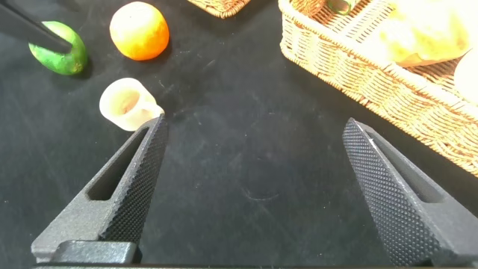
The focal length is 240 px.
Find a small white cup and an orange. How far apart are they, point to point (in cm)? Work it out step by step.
Small white cup: pixel (128, 107), depth ≈ 28.6 cm
Orange: pixel (138, 25), depth ≈ 30.1 cm
Difference in the image plane ≈ 10.4 cm
Depth difference = 30.1 - 28.6 = 1.5 cm
Distance = √(difference in the image plane² + depth difference²) = √(10.4² + 1.5²) = 10.5 cm
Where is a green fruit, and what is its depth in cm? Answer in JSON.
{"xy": [63, 63], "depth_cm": 32.3}
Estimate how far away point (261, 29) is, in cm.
32.4
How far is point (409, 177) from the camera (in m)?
0.083
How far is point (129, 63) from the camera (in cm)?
34.6
